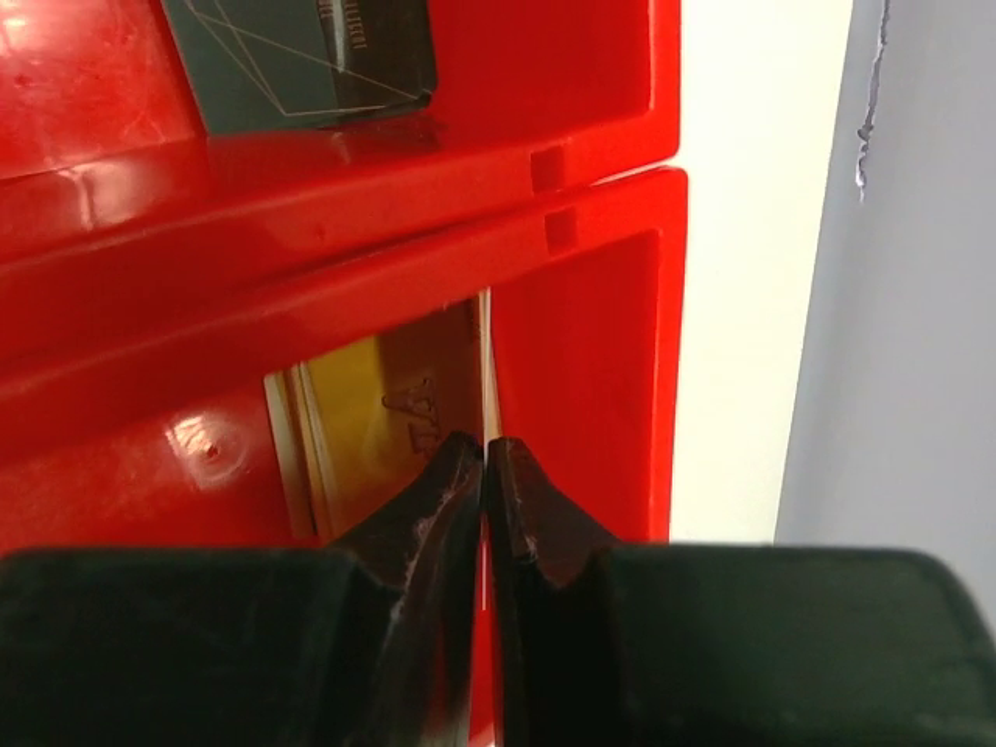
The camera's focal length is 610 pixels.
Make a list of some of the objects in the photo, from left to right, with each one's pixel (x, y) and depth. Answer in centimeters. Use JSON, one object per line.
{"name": "red plastic bin", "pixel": [119, 215], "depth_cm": 7.3}
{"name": "red plastic bin", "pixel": [157, 434], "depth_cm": 14.5}
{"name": "dark green box", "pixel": [249, 64], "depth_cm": 12.7}

